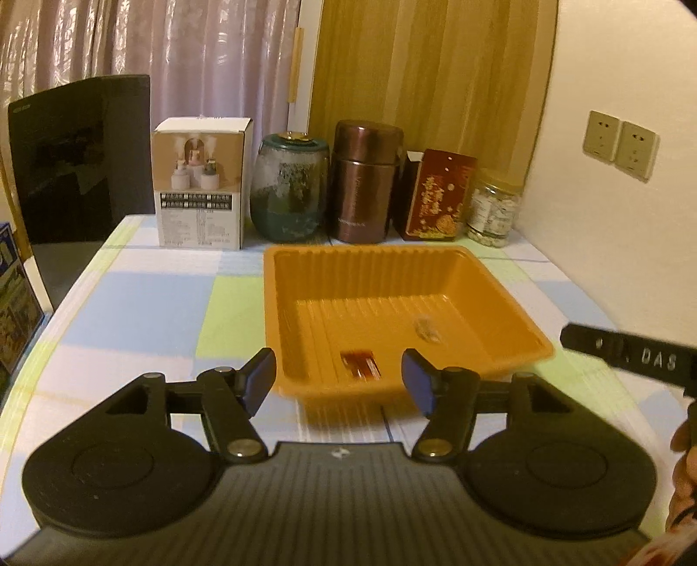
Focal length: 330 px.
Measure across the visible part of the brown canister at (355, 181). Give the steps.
Real size: about 10.1 cm
Opposite edges: (330, 178), (392, 186)
Size in the image = sqrt((392 - 330)^2 + (186 - 178)^2) = 63 px
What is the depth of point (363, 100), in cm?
50.5
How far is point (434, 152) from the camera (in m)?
0.478
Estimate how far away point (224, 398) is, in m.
0.081
